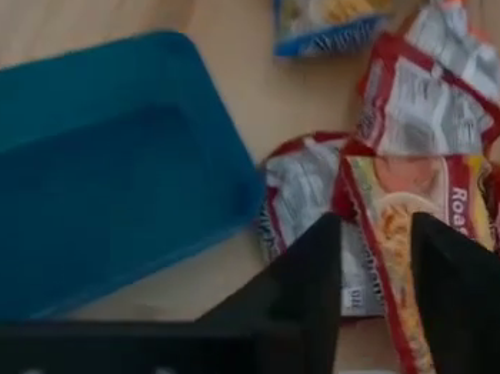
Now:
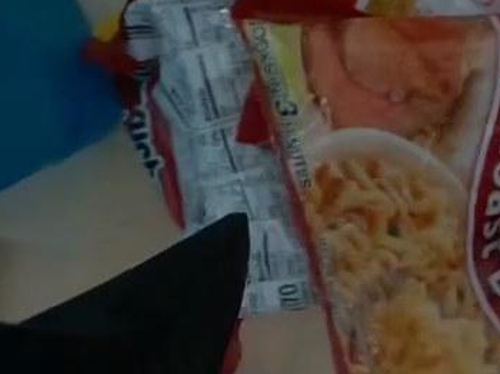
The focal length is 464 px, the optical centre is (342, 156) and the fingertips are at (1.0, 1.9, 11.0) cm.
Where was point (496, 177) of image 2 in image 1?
[454, 208]
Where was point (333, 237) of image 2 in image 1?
[390, 243]
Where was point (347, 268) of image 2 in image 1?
[399, 256]
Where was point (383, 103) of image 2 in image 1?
[406, 182]
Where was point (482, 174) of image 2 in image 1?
[448, 207]
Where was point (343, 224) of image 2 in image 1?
[394, 236]
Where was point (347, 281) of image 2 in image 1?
[400, 262]
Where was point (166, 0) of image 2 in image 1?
[288, 159]
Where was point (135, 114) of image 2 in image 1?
[262, 215]
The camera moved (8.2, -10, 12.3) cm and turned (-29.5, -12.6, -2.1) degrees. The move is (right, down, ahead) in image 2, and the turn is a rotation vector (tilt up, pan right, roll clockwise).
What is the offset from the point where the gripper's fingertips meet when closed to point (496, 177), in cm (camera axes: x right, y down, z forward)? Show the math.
In image 1: (454, 208)
Lens distortion: small
Corrected for the turn = (454, 208) rotated by (29.5, 12.6, 2.1) degrees = (589, -42)
Shift in y = -42 − 177 = -219 px
Pixels from centre = -42 − 156 = -198 px
Depth = (focal length × move down − pixels from centre × move ahead) ÷ shift = (464 × (-10) − (-198) × 12.3) ÷ (-219) = (-4640 − (-2435.4)) ÷ (-219) = -2204.6 ÷ (-219) = 10.1 cm
Right of the camera = (x − centre x) × depth ÷ focal length = (496 − 342) × 10.1 ÷ 464 = 3.4 cm
Down from the camera = (y − centre y) × depth ÷ focal length = (177 − 156) × 10.1 ÷ 464 = 0.5 cm
Offset = (right, down, depth) − fingertips = (3.4, 0.5, 10.1) − (1.0, 1.9, 11.0) = (2.4, -1.4, -0.9) cm
Between the fingers? maybe
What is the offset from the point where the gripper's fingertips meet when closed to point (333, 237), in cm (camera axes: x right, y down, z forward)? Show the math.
In image 1: (390, 243)
Lens distortion: small
Corrected for the turn = (390, 243) rotated by (29.5, 12.6, 2.1) degrees = (505, -1)
Shift in y = -1 − 237 = -238 px
Pixels from centre = -1 − 156 = -157 px
Depth = (focal length × move down − pixels from centre × move ahead) ÷ shift = (464 × (-10) − (-157) × 12.3) ÷ (-238) = (-4640 − (-1931.1)) ÷ (-238) = -2708.9 ÷ (-238) = 11.4 cm
Right of the camera = (x − centre x) × depth ÷ focal length = (333 − 342) × 11.4 ÷ 464 = -0.2 cm
Down from the camera = (y − centre y) × depth ÷ focal length = (237 − 156) × 11.4 ÷ 464 = 2.0 cm
Offset = (right, down, depth) − fingertips = (-0.2, 2.0, 11.4) − (1.0, 1.9, 11.0) = (-1.2, 0.1, 0.4) cm
Between the fingers? yes
